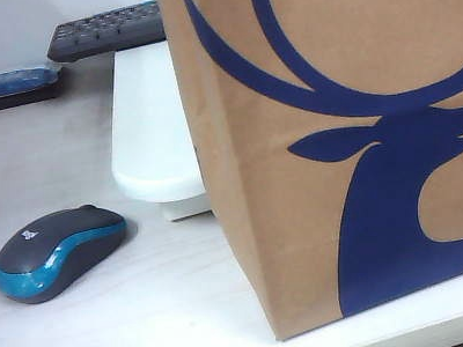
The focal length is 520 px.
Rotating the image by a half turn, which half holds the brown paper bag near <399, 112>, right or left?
left
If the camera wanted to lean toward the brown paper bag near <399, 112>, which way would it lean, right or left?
right
